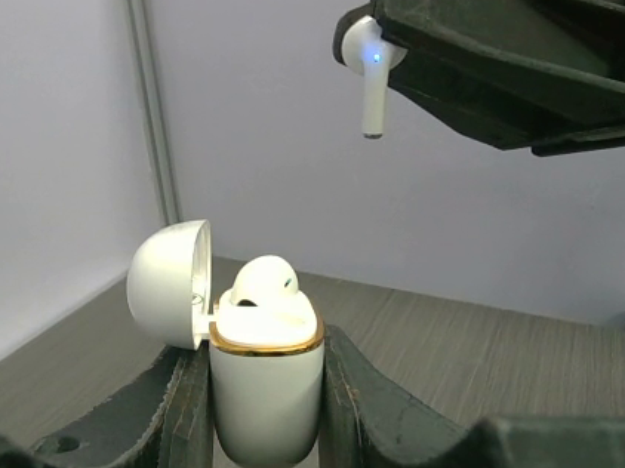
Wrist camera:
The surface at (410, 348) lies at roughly 70.1 cm from the camera.
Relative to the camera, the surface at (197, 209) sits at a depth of 99.9 cm.
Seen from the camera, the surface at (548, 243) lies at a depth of 76.2 cm.
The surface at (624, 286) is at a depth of 74.5 cm.
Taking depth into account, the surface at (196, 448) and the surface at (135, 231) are 92.0 cm apart.
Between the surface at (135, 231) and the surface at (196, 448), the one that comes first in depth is the surface at (196, 448).
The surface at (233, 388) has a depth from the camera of 10.8 cm.
